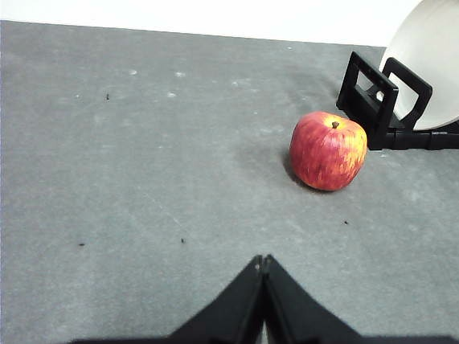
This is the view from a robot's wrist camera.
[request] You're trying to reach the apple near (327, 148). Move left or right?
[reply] Right, no doubt.
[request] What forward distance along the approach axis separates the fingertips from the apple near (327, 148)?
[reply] 210 millimetres.
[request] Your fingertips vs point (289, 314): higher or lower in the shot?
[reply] In the shot, the fingertips appear higher than point (289, 314).
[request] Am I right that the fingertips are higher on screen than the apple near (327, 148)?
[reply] No.
